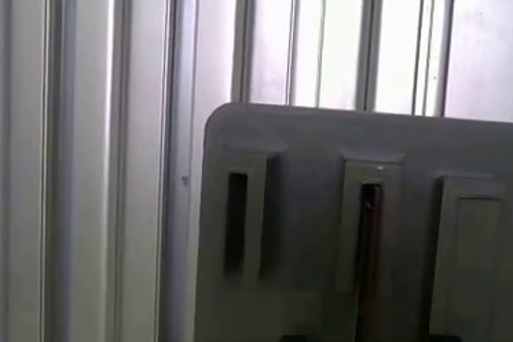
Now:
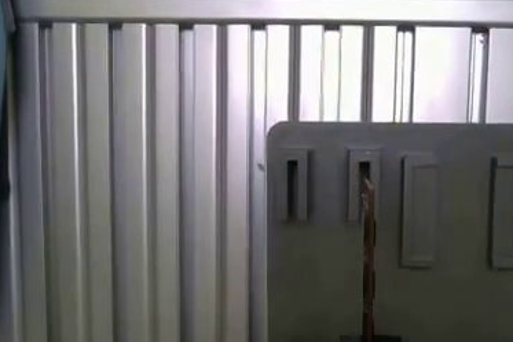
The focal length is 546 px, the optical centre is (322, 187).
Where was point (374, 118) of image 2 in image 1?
[381, 109]
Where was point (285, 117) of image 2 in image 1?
[227, 100]
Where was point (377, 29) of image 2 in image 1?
out of view
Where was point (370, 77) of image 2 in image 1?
[377, 38]
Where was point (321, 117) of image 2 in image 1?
[288, 103]
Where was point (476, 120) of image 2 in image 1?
out of view
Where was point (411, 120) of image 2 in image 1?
[445, 115]
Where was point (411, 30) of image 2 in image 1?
out of view
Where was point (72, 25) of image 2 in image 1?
out of view
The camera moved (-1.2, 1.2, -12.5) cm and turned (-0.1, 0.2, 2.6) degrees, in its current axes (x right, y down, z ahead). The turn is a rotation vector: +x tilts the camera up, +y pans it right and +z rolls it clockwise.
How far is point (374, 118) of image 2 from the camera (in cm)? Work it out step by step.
In image 1: (381, 109)
Lens distortion: small
Corrected for the turn = (381, 109) rotated by (0.1, -0.2, -2.6) degrees = (375, 106)
Disparity in y = 106 - 118 = -12 px
Pixels from centre = 106 - 187 = -81 px
Depth = (focal length * move down - pixels from centre * move ahead) / disparity = (546 * 1.2 - (-81) * (-12.5)) / (-12) = (655.2 - 1012.5) / (-12) = -357.3 / (-12) = 29.8 cm
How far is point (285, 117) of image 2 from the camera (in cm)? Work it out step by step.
In image 1: (227, 100)
Lens distortion: small
Corrected for the turn = (227, 100) rotated by (0.1, -0.2, -2.6) degrees = (221, 103)
Disparity in x = 221 - 285 = -64 px
Pixels from centre = 221 - 322 = -101 px
Depth = (focal length * move right - pixels from centre * move ahead) / disparity = (546 * (-1.2) - (-101) * (-12.5)) / (-64) = (-655.2 - 1262.5) / (-64) = -1917.7 / (-64) = 30.0 cm
